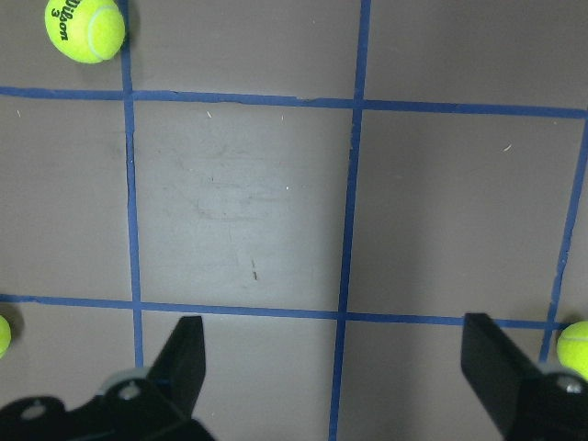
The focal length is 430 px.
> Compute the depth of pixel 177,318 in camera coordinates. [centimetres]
50.2 cm
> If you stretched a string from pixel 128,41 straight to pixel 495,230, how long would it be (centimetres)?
43.3 cm
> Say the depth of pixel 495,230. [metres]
0.470 m
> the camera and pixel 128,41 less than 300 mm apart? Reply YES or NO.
NO
